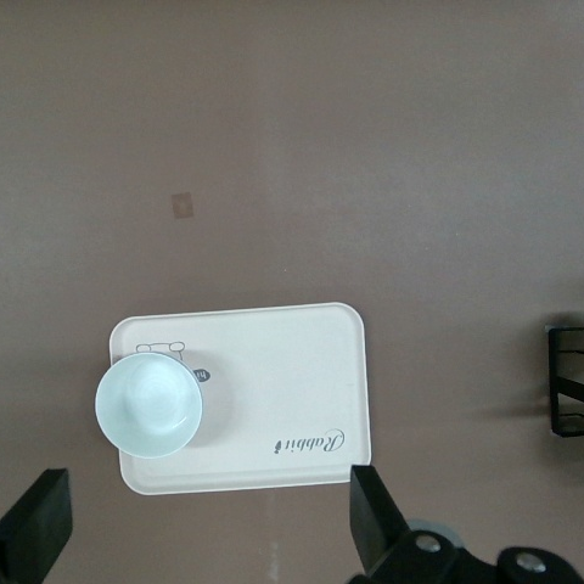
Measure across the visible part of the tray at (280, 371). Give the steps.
Actual size ≈ 22.0 cm
Opposite edges: (234, 311), (247, 488)
Apparent size = √((247 - 234)² + (488 - 311)²) = 177 px
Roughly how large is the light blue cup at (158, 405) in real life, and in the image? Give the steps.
Actual size ≈ 11.7 cm
Opposite edges: (95, 405), (201, 405)
Apparent size = 201 - 95 = 106 px
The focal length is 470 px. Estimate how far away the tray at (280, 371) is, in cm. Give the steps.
Distance = focal length · actual size / apparent size = 470 · 22.0 / 177 = 58.4 cm
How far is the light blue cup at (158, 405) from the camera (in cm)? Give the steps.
Distance = focal length · actual size / apparent size = 470 · 11.7 / 106 = 51.9 cm
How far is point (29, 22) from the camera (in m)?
0.561
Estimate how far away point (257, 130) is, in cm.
56.2
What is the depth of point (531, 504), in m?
0.577
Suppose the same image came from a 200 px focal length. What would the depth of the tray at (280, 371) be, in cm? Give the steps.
Distance = focal length · actual size / apparent size = 200 · 22.0 / 177 = 24.9 cm
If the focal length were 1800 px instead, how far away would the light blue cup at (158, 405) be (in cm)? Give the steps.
Distance = focal length · actual size / apparent size = 1800 · 11.7 / 106 = 198.7 cm
